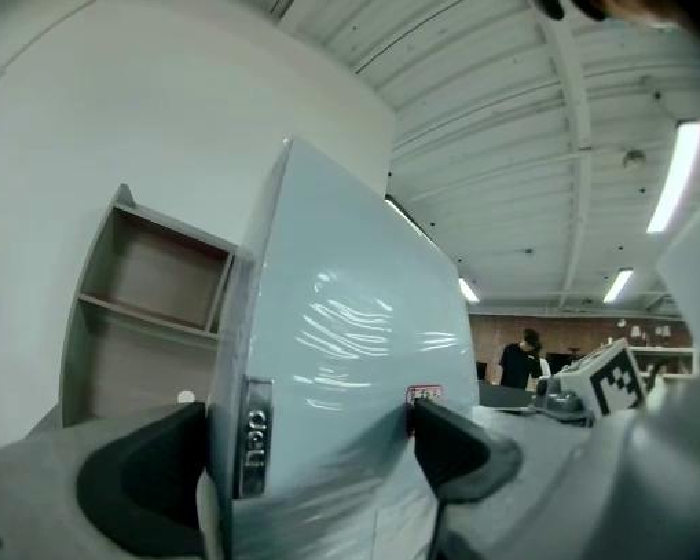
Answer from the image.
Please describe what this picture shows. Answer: The picture shows a gripper's dark-tipped jaws around an upright object in a large indoor room with white walls, a grey shelving unit, a white beamed ceiling with strip lights, and a person in dark clothing in the background.
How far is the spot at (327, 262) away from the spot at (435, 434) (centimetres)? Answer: approx. 9.8 centimeters
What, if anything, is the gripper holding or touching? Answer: The gripper's jaws are positioned around a pale blue, box-like object with a glossy surface.
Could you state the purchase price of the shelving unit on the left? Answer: The photo does not reveal its price.
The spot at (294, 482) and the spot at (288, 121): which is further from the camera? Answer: the spot at (288, 121)
